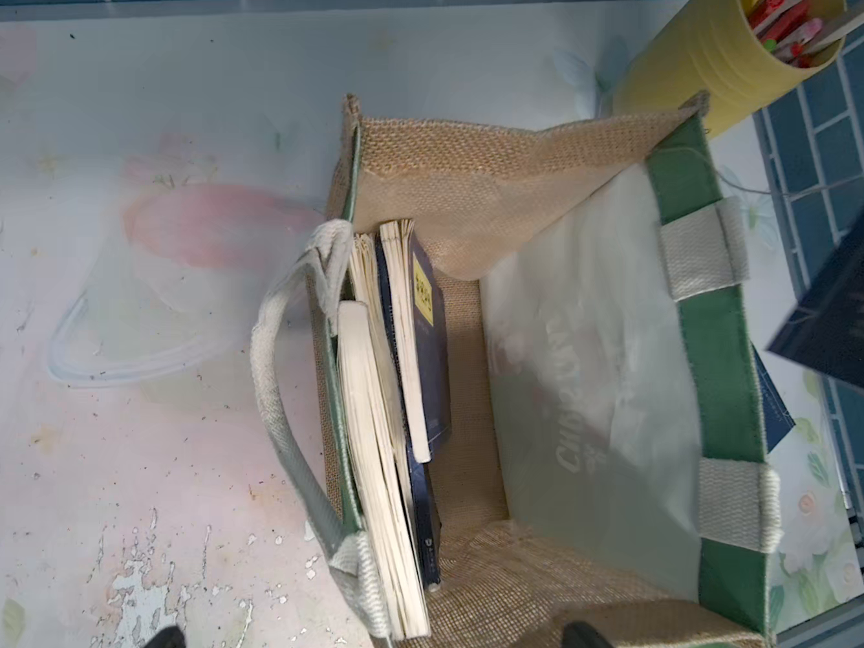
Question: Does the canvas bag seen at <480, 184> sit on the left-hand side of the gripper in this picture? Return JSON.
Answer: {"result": false}

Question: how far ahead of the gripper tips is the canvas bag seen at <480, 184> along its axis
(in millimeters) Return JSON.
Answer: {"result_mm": 178}

